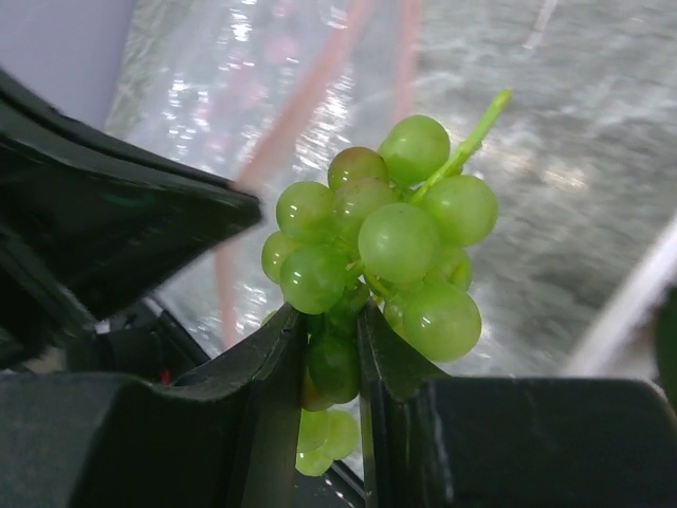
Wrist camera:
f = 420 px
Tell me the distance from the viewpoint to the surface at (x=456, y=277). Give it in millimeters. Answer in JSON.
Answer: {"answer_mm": 133}
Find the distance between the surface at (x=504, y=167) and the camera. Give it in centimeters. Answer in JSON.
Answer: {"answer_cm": 27.6}
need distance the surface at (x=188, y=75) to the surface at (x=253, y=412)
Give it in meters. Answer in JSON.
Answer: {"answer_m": 0.486}
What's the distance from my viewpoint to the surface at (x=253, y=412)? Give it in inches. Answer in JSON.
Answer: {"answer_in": 2.7}
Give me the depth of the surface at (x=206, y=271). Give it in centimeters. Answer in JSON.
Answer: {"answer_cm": 44.8}
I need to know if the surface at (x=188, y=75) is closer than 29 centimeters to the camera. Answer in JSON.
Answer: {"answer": false}
